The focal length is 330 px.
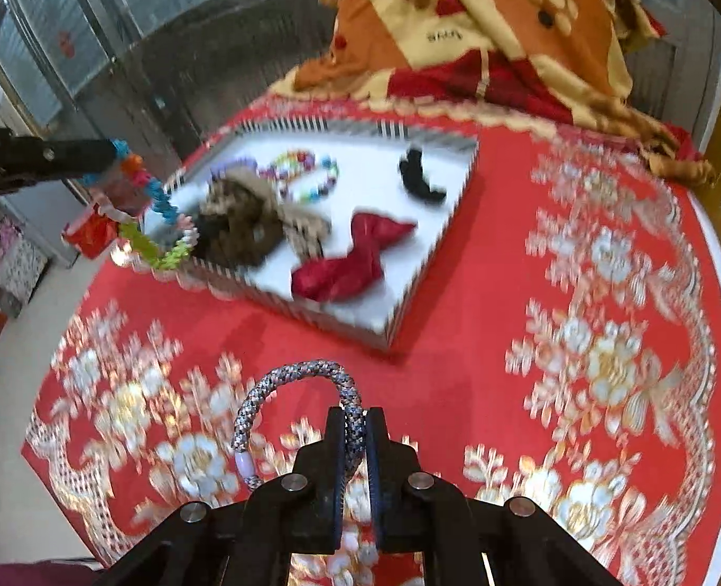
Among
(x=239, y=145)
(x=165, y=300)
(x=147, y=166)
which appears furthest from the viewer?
(x=147, y=166)

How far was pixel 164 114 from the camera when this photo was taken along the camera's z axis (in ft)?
3.17

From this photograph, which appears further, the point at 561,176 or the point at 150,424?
the point at 561,176

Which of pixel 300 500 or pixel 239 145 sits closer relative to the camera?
pixel 300 500

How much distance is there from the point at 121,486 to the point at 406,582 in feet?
0.79

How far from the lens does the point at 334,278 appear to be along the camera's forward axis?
232mm

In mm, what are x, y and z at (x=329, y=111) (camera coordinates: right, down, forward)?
(-44, -283, 449)

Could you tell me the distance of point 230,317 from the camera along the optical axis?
259mm

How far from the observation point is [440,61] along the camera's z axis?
426 mm

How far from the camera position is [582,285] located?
223 millimetres

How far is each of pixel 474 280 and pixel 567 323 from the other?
80 mm

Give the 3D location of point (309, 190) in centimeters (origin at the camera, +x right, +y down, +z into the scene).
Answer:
(-5.2, -10.8, 32.8)

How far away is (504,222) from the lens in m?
0.27

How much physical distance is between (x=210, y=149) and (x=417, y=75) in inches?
12.54

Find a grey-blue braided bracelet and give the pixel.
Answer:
(292, 377)

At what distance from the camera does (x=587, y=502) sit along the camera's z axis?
5.38 inches

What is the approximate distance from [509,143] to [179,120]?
121.9 cm

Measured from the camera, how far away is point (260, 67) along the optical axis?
753mm
